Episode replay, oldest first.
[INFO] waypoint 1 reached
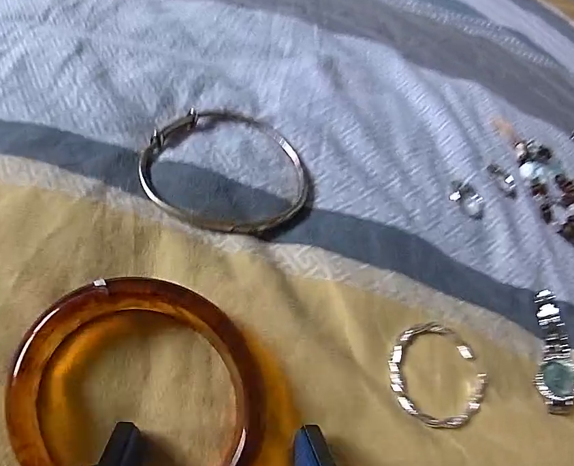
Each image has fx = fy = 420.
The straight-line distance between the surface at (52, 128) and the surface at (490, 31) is 48.5 cm.
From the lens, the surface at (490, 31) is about 42.5 cm away.
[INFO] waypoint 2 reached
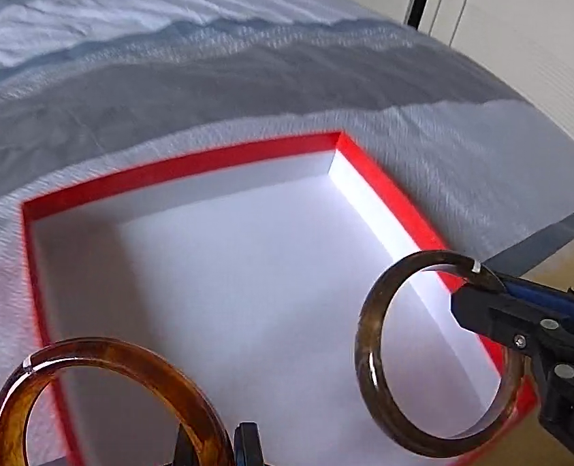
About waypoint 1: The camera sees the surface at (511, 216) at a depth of 20.7 cm.
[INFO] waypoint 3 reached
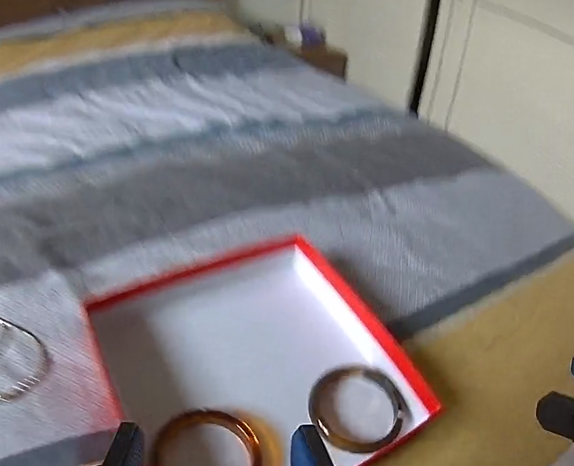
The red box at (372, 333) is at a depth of 33.1 cm.
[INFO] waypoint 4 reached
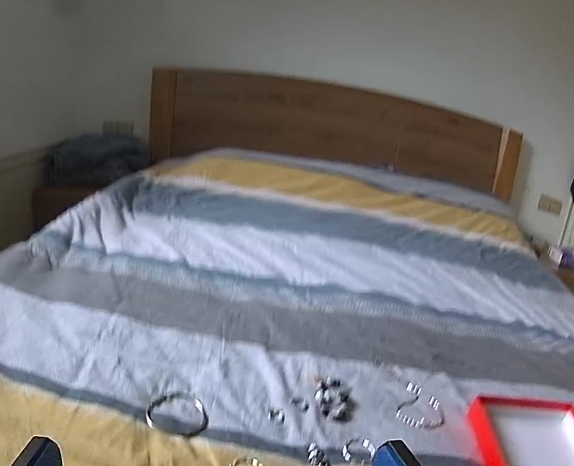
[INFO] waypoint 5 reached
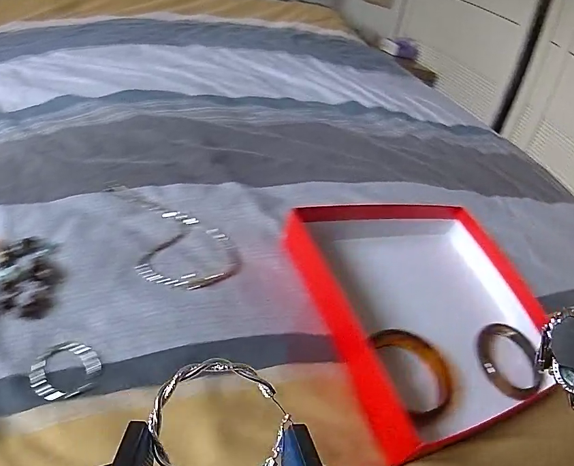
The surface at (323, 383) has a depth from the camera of 25.4 cm.
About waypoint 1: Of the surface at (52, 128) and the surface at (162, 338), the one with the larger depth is the surface at (52, 128).
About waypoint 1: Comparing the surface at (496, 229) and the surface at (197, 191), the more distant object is the surface at (496, 229).
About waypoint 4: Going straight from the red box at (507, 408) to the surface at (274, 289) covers 48.1 cm.
